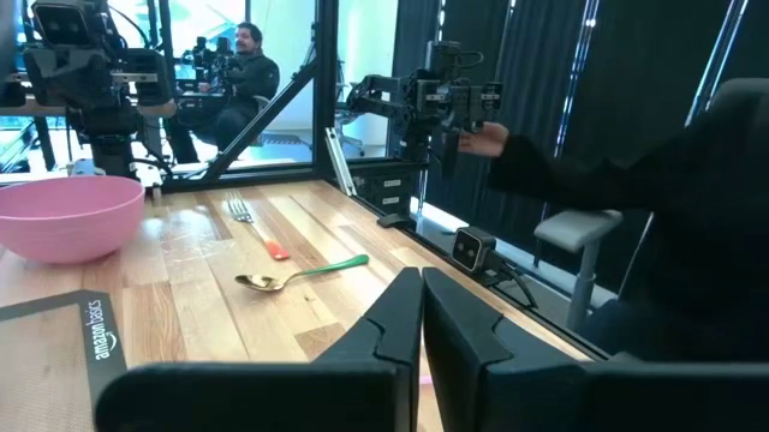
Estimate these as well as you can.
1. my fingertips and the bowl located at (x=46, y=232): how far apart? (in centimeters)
45.0
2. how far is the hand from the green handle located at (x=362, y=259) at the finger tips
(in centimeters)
40.3
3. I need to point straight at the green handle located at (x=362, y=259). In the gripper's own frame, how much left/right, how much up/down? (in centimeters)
4.4 left, 16.8 down
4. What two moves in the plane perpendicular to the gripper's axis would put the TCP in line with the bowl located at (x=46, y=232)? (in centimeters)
35.5 left, 8.9 down
